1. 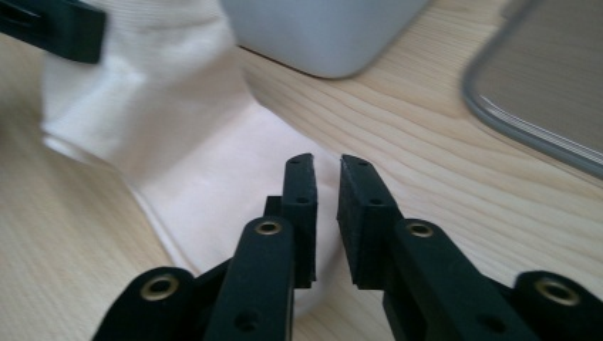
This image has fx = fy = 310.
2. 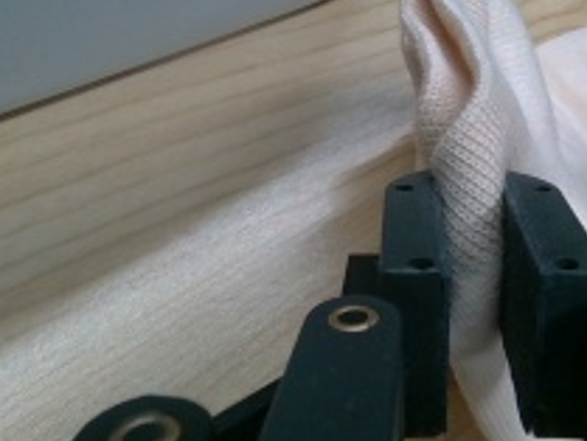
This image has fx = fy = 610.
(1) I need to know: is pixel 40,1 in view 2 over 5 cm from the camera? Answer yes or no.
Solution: Yes
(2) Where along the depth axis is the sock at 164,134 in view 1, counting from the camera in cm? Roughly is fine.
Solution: The camera is 13 cm from the sock at 164,134 in view 1.
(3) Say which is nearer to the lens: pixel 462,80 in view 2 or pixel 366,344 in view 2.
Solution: Pixel 366,344 in view 2 is the nearer one.
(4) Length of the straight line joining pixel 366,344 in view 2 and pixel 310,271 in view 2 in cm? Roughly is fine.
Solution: Approximately 7 cm.
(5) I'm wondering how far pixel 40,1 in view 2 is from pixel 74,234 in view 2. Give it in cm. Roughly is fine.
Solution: ~4 cm
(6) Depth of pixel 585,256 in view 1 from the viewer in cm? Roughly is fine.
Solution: 12 cm or so.
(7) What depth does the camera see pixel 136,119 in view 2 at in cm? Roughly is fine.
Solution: That's 14 cm.
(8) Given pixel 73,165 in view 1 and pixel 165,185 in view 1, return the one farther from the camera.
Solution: Pixel 73,165 in view 1 sits farther back.
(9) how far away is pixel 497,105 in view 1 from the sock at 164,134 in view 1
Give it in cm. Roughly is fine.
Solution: Looks like 17 cm.
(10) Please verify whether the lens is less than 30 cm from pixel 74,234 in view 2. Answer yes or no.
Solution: Yes
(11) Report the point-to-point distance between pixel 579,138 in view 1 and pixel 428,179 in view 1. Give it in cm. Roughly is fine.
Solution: roughly 8 cm
